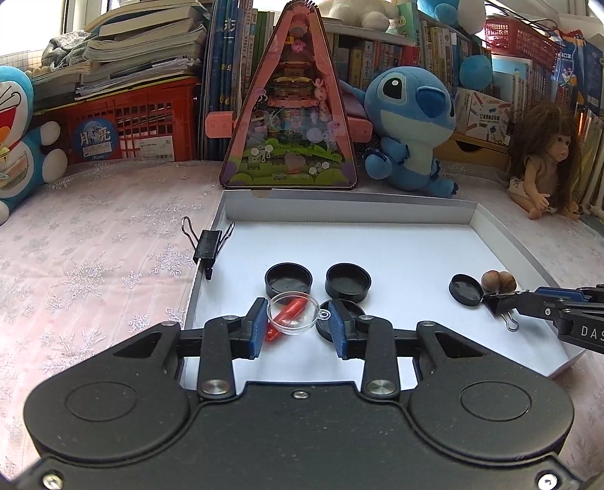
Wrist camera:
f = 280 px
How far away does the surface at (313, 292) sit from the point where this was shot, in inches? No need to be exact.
It's about 8 in away.

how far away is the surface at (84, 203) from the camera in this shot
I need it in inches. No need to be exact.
Somewhere near 11 in.

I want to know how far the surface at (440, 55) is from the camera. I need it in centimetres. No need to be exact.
The camera is 43 cm from the surface at (440, 55).

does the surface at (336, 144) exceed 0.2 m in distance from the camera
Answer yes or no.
yes

